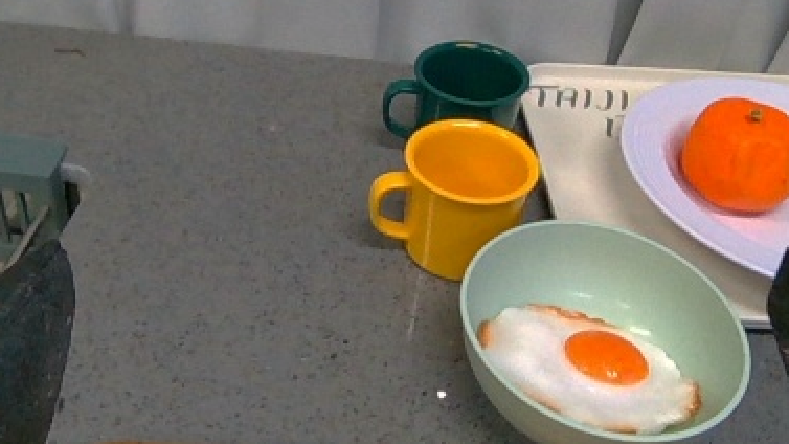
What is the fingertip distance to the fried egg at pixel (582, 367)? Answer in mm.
339 mm, roughly.

